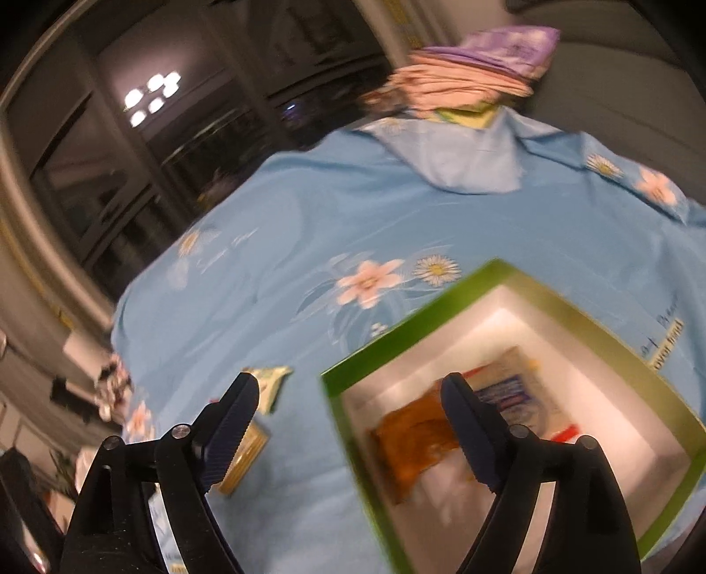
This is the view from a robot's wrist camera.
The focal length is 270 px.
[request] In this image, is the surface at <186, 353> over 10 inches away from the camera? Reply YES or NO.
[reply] YES.
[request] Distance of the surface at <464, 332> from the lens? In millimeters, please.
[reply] The camera is 259 millimeters from the surface at <464, 332>.
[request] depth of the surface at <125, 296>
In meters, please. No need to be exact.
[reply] It's 0.58 meters away.
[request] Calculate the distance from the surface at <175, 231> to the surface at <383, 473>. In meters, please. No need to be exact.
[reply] About 1.29 meters apart.
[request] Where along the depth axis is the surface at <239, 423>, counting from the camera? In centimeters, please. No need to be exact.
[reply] Roughly 8 centimeters.
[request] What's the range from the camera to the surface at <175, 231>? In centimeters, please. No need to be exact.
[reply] I'd say 105 centimeters.
